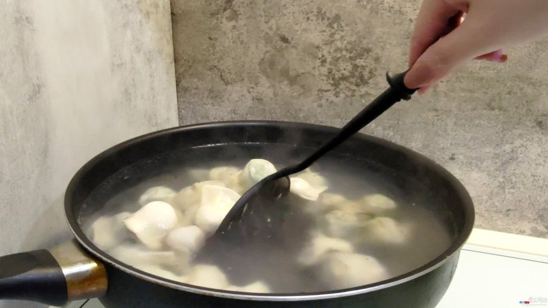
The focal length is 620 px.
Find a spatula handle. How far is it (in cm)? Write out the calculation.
Position in the image: (366, 115)
Edge pixels: (298, 168), (406, 72)
Apparent size = √((406 - 298)² + (168 - 72)²) = 144 px
True size ≈ 10.0 cm
Distance from the camera = focal length · true size / apparent size = 620 · 10.0 / 144 = 43.1 cm
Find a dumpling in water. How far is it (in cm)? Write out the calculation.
Position in the image: (350, 270)
Edge pixels: (317, 269), (387, 271)
Apparent size = √((387 - 317)² + (271 - 269)²) = 70 px
True size ≈ 4.9 cm
Distance from the camera = focal length · true size / apparent size = 620 · 4.9 / 70 = 43.4 cm
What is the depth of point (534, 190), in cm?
60.4
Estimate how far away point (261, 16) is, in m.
0.640
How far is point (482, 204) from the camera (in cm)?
62.9
